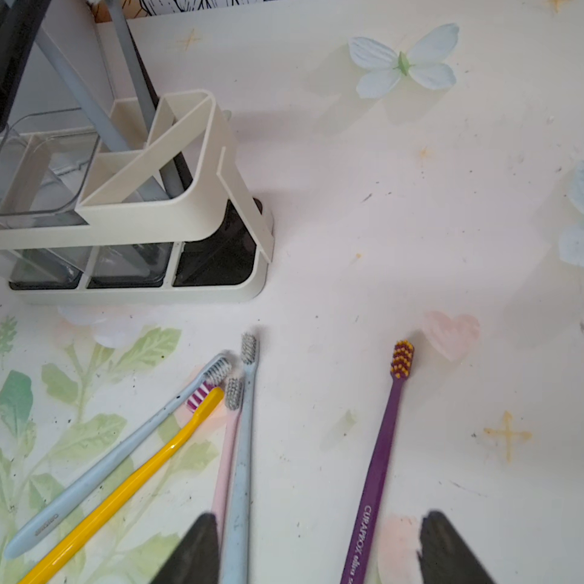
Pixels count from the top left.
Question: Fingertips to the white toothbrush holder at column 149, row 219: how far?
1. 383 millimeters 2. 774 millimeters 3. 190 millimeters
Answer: 3

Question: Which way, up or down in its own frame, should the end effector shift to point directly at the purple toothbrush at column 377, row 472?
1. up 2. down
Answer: 2

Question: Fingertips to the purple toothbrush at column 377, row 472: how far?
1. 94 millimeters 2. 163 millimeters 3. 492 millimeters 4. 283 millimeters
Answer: 2

